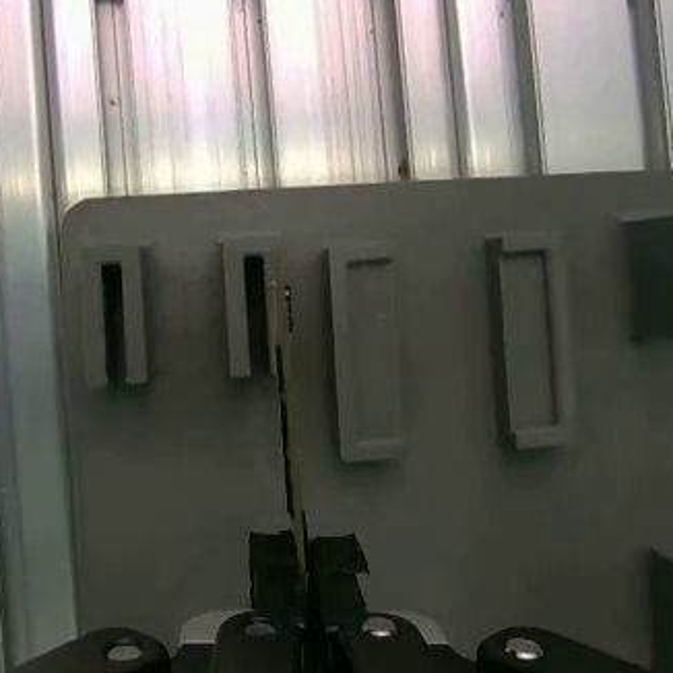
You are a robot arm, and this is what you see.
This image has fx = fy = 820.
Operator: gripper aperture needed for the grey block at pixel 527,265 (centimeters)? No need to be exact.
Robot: about 2 centimeters
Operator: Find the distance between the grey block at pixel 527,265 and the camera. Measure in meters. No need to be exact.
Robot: about 0.22 meters
